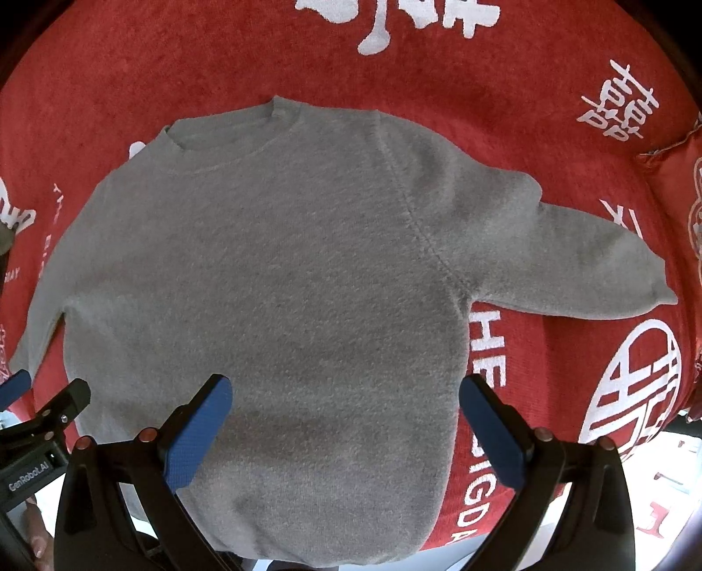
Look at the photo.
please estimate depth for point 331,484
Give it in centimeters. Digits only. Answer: 15.3
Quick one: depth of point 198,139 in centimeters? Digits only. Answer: 21.4
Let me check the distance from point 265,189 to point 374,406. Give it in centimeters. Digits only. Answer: 18.3
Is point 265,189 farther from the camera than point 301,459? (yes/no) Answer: yes
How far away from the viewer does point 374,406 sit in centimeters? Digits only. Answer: 16.5
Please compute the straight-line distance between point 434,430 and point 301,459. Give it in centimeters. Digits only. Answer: 9.3
